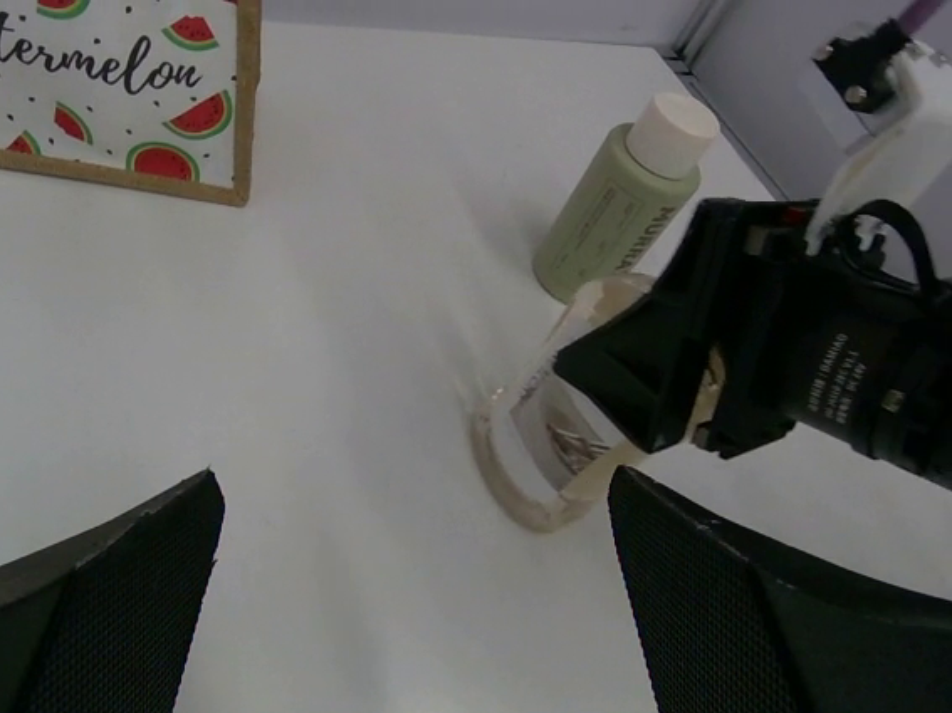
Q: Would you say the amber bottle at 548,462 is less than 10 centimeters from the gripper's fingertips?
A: no
